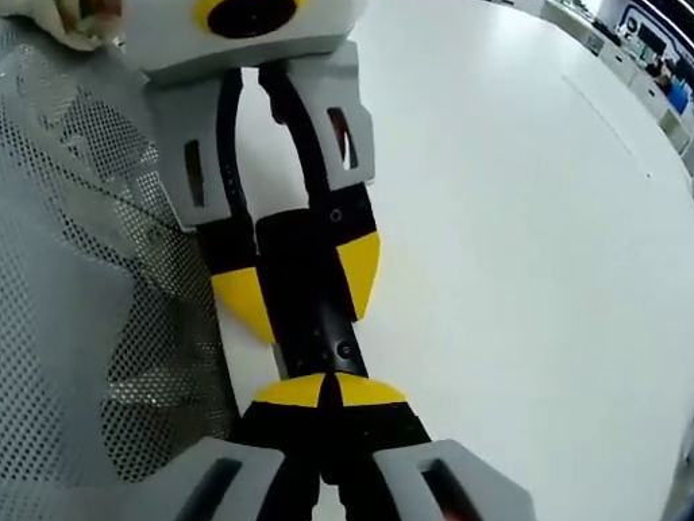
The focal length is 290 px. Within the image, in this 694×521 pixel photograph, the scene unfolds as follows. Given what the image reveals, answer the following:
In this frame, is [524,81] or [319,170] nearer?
[319,170]

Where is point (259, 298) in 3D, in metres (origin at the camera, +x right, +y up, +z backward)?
(-0.037, -0.017, -0.117)

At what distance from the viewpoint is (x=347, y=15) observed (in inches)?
2.31

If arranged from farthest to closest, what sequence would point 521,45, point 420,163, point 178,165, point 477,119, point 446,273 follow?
point 521,45 > point 477,119 > point 420,163 > point 446,273 > point 178,165

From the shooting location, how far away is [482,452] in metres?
0.124

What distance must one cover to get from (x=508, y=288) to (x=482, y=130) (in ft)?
0.490

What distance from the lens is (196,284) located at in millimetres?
159

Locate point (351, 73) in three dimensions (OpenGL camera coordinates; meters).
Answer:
(0.003, 0.075, -0.096)

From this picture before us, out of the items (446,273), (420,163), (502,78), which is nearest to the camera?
(446,273)

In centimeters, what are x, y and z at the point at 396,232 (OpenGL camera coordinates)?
(3.1, 1.7, -17.5)

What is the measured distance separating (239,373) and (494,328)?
0.490 feet

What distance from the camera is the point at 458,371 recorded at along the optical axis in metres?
0.143

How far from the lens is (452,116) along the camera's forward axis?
224 mm

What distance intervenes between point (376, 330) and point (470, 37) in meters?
0.473

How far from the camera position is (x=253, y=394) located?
133 millimetres

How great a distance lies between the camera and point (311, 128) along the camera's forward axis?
0.102 metres

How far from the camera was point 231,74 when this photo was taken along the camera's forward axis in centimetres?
8.5

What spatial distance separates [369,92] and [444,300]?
0.198 m

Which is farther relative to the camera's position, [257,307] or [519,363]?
[519,363]

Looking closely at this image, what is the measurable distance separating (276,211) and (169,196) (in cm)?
8.9

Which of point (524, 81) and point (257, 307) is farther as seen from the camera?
point (524, 81)

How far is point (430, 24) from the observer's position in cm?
32.7

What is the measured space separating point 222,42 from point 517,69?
43.2cm
